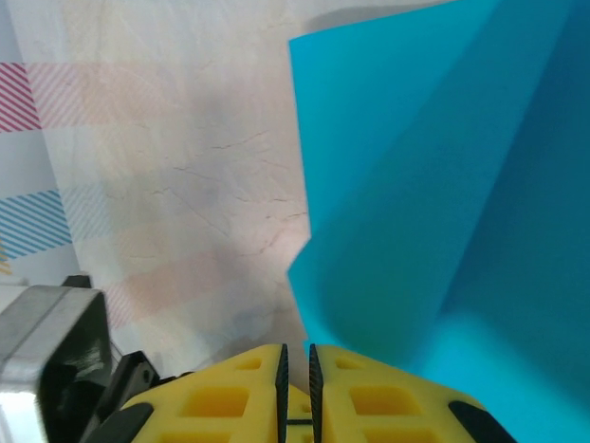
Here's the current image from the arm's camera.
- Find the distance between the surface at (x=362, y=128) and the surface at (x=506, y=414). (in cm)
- Roughly 8.0 cm.
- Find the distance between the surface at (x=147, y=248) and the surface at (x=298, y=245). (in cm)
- Roughly 17.4 cm.
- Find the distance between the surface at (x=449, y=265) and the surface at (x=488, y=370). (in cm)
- Roughly 2.8 cm.
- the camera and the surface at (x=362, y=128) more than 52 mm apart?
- Yes
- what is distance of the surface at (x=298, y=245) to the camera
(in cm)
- That's 14.2 cm.
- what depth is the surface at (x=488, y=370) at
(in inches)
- Estimated at 3.5 in.
